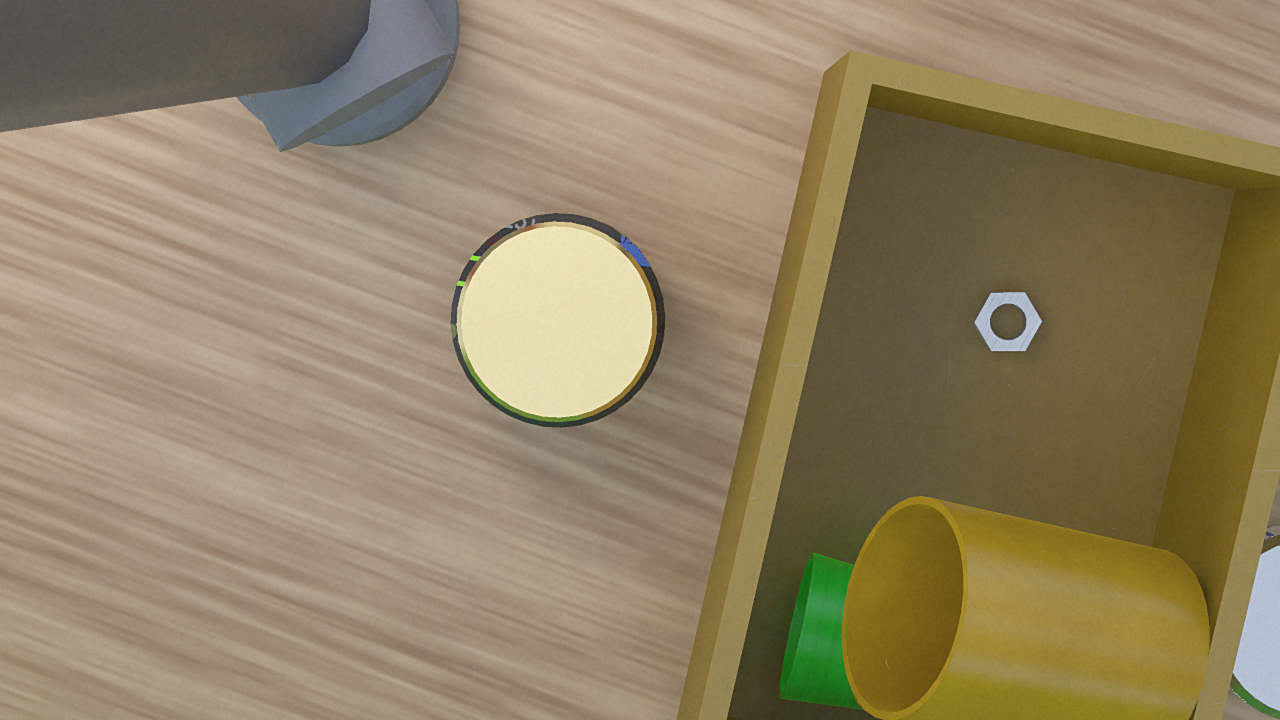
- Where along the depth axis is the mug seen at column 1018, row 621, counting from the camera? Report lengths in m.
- 1.16 m.
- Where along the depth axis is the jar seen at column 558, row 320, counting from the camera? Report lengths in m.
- 1.24 m.
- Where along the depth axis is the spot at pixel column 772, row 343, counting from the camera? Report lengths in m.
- 1.28 m.
